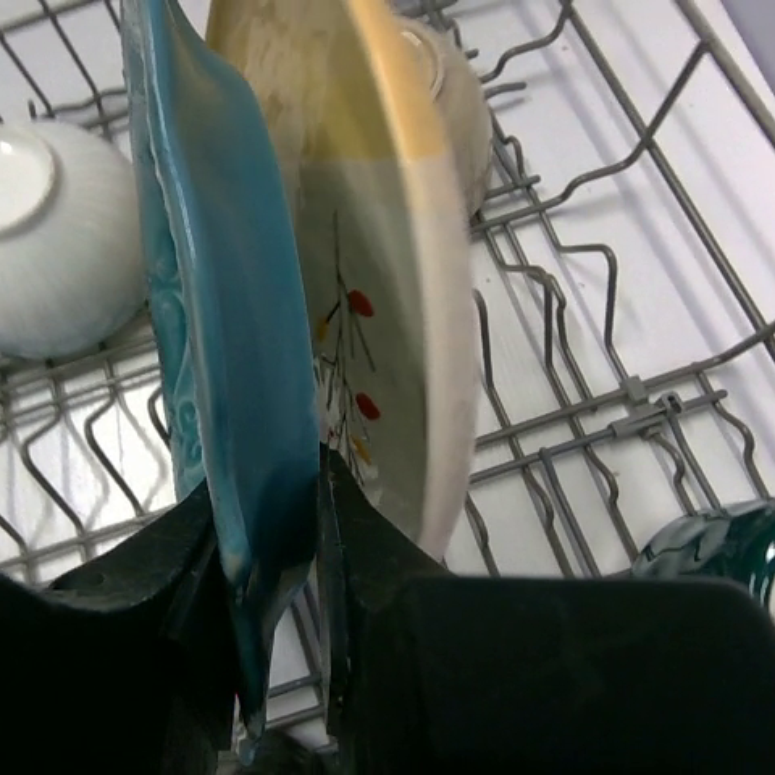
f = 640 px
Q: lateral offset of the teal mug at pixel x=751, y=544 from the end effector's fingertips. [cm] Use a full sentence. Measured left/right from the fingertips, the teal mug at pixel x=751, y=544 sits 13.8 cm to the right.
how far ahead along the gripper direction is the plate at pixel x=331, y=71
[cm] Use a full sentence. The gripper's remaining advance to be level with the plate at pixel x=331, y=71 is 6.9 cm.
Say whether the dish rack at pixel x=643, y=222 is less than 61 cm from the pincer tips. Yes.
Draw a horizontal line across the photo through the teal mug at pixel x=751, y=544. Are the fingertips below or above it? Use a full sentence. In the photo, the fingertips are above the teal mug at pixel x=751, y=544.
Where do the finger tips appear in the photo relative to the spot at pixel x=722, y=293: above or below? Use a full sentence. The finger tips appear below the spot at pixel x=722, y=293 in the photo.
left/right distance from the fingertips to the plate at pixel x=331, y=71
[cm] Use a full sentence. Compared with the fingertips, the plate at pixel x=331, y=71 sits off to the side by 1.1 cm to the right.
